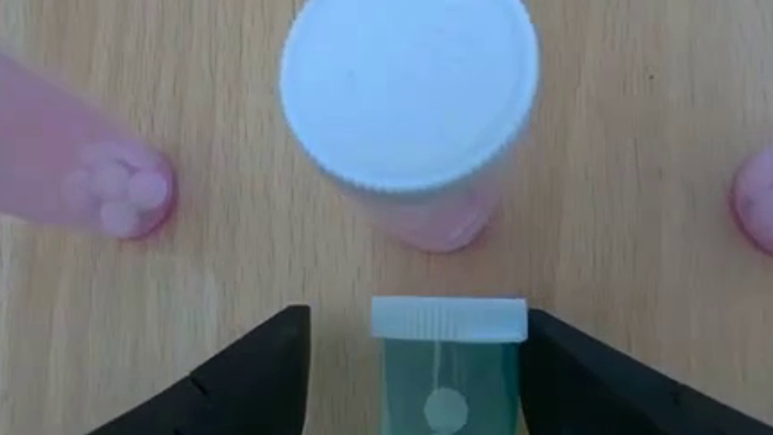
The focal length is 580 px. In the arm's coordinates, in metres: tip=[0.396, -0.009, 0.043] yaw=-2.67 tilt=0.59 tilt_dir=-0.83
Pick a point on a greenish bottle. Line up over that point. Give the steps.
Greenish bottle: pixel (446, 428)
Going straight down, the gripper lands at: (416, 337)
Offset right in the image ≈ 0.006 m
Offset up in the image ≈ -0.015 m
Image right, in the arm's axes = (cos(yaw), sin(yaw)) = (cos(-2.67), sin(-2.67)) = (-0.891, -0.454)
Image up, in the arm's axes = (-sin(yaw), cos(yaw)) = (0.454, -0.891)
Move = offset right × image right + offset up × image up = 0.006 × (-0.891, -0.454) + (-0.015) × (0.454, -0.891) = (-0.012, 0.011) m
Goal = tip + move = (0.396, -0.009) + (-0.012, 0.011) = (0.384, 0.002) m
Distance to move = √((-0.012)² + 0.011²) = 0.016 m
Lined up already (within 0.02 m)? 0.016 < 0.02, so yes
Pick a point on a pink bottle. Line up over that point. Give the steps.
Pink bottle: pixel (410, 88)
Going straight down, the gripper lands at: (416, 337)
Offset right in the image ≈ 0.006 m
Offset up in the image ≈ 0.022 m
Image right, in the arm's axes = (cos(yaw), sin(yaw)) = (cos(-2.67), sin(-2.67)) = (-0.891, -0.454)
Image up, in the arm's axes = (-sin(yaw), cos(yaw)) = (0.454, -0.891)
Move = offset right × image right + offset up × image up = 0.006 × (-0.891, -0.454) + 0.022 × (0.454, -0.891) = (0.005, -0.022) m
Goal = tip + move = (0.396, -0.009) + (0.005, -0.022) = (0.401, -0.031) m
Distance to move = √(0.005² + (-0.022)²) = 0.023 m
Lined up already (within 0.02 m)? 0.023 ≥ 0.02, so no
